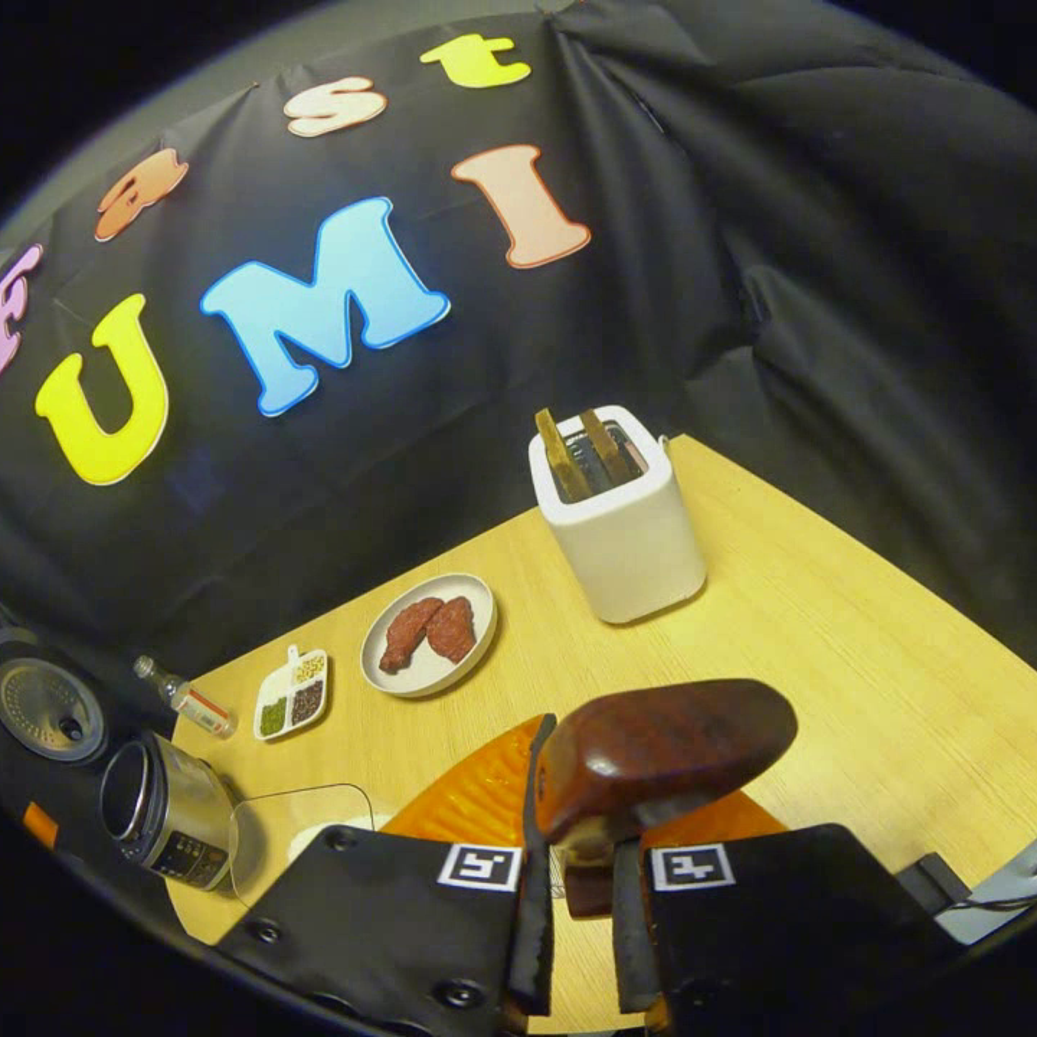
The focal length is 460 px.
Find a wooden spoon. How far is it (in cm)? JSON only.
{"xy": [657, 756], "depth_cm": 5.7}
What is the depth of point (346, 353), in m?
0.594
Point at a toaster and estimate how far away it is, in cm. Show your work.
Pixel: (618, 519)
Edge pixels: (555, 536), (679, 490)
Apparent size = sqrt((679 - 555)^2 + (536 - 490)^2) = 132 px
Real size: about 10.8 cm
Distance from the camera = focal length * real size / apparent size = 460 * 10.8 / 132 = 37.6 cm
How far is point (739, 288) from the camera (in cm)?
71.6
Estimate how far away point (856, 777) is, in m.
0.240
